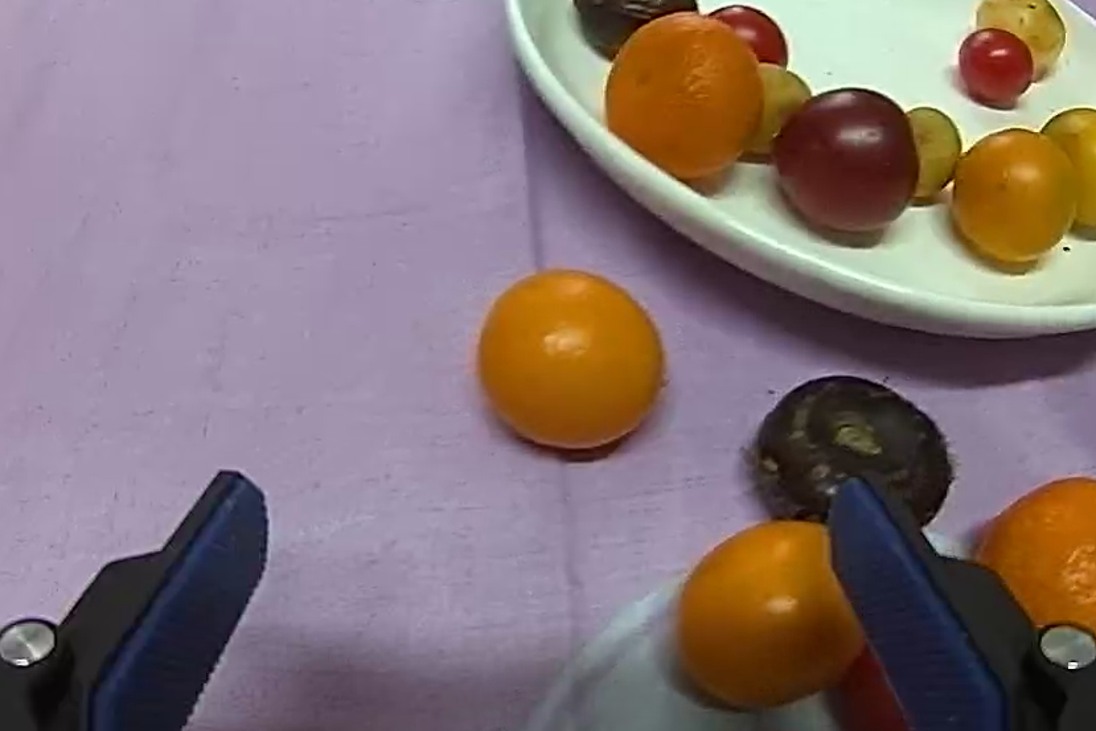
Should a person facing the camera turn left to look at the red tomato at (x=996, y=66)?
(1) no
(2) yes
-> 2
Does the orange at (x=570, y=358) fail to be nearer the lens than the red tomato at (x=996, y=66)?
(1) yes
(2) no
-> 2
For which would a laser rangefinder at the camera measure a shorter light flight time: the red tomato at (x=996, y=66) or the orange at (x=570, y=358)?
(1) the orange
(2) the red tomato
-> 1
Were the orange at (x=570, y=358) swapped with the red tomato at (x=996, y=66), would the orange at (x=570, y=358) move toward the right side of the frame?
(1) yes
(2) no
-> 1
